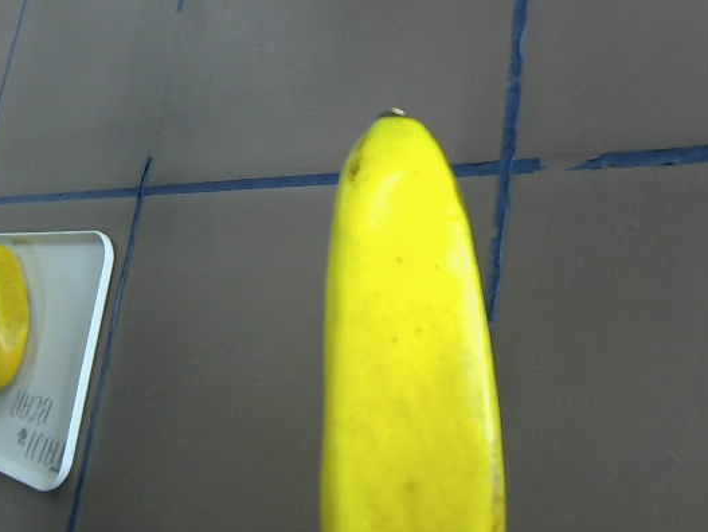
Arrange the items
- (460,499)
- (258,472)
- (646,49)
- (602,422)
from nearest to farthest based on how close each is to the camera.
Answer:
(460,499), (602,422), (646,49), (258,472)

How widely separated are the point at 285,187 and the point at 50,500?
0.406 metres

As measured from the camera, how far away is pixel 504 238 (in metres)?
0.400

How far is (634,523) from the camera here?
32.5 centimetres

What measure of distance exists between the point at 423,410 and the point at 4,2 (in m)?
1.127

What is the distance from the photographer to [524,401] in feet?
1.219

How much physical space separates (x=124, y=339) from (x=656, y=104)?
1.649 ft

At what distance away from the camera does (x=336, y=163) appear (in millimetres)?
498

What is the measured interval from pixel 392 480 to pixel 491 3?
41.1 centimetres

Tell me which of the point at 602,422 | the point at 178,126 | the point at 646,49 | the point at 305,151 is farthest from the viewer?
the point at 178,126

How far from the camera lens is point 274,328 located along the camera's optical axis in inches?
19.68

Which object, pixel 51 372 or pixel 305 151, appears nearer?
pixel 305 151

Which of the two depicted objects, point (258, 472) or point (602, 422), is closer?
point (602, 422)

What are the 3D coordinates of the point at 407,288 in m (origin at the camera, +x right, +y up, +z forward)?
(0.011, -0.004, 0.125)

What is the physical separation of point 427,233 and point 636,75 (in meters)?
0.307

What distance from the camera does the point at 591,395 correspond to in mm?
351

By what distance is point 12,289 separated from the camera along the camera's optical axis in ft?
2.370

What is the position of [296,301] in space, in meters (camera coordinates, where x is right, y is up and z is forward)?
(-0.046, -0.028, 0.492)

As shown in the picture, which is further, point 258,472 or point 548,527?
point 258,472

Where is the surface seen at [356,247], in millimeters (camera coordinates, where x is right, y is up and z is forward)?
(1, 4, 131)

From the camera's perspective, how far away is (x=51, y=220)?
0.743m

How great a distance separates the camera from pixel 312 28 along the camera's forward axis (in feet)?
1.796

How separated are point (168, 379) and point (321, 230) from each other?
20.6 cm
